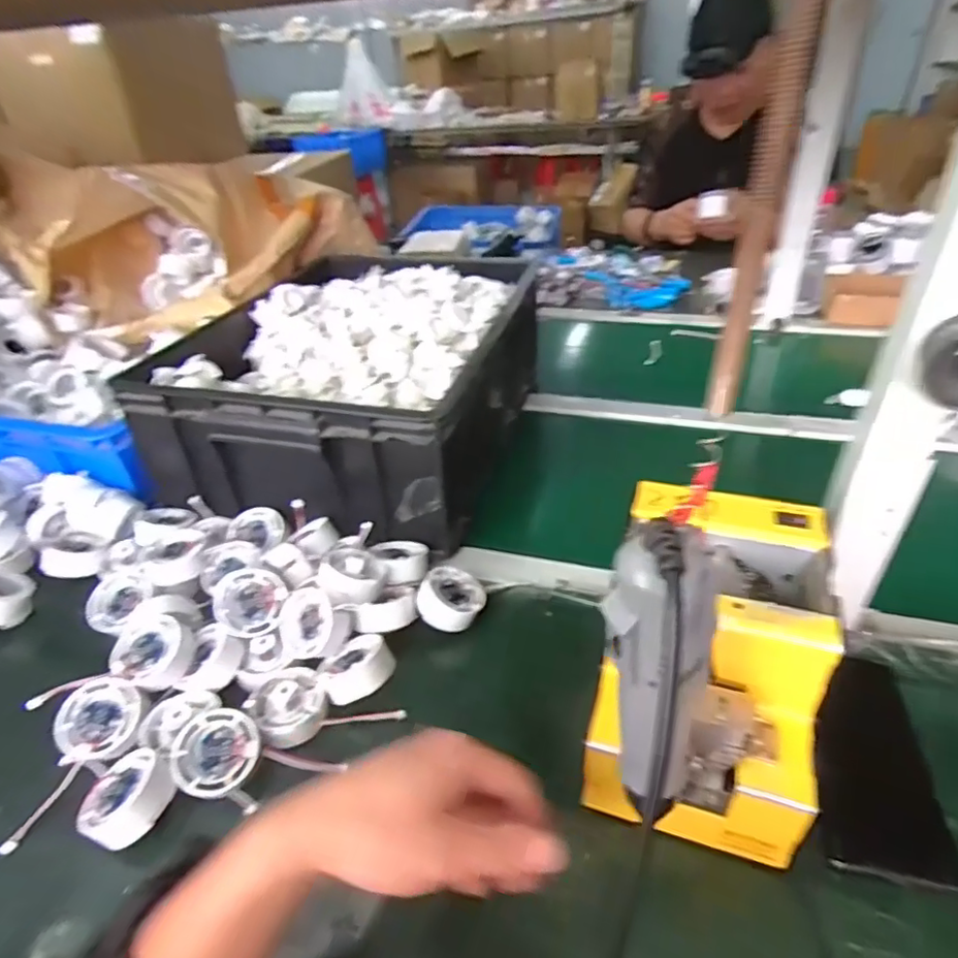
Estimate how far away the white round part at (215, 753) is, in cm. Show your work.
Edges: (168, 753), (261, 753)
Real size: about 6.5 cm
Size in the image = 261 - 168 = 93 px
Focal length: about 610 px
Depth = focal length * real size / size in the image = 610 * 6.5 / 93 = 42.6 cm
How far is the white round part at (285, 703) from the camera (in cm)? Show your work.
Edges: (257, 727), (323, 688)
Real size: about 6.0 cm
Size in the image = sqrt((323 - 257)^2 + (727 - 688)^2) = 77 px
Depth = focal length * real size / size in the image = 610 * 6.0 / 77 = 47.5 cm
